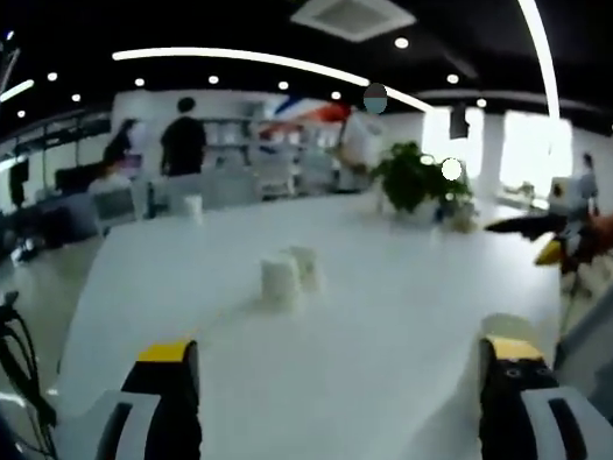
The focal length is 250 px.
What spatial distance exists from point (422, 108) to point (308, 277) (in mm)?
6037

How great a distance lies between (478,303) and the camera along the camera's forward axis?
0.368 m

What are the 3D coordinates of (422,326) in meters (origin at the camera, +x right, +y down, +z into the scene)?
(0.174, 0.148, 0.329)

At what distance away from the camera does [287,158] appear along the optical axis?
316.0cm

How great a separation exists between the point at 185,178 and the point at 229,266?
677 mm

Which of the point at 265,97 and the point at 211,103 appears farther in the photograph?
the point at 265,97

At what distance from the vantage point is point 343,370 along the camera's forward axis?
259mm

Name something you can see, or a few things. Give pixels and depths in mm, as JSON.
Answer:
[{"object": "white table", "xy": [377, 299], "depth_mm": 410}]

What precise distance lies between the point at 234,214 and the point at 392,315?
777 millimetres

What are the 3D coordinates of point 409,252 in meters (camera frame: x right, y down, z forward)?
(0.274, 0.058, 0.620)

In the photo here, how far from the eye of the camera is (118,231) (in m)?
0.766

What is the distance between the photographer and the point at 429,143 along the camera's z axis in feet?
16.474

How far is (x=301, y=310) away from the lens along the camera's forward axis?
0.382 m

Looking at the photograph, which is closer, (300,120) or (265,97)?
(265,97)

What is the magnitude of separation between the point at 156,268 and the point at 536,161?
553.0 cm

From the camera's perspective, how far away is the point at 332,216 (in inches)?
38.77

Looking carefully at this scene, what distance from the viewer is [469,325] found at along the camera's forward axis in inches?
12.36
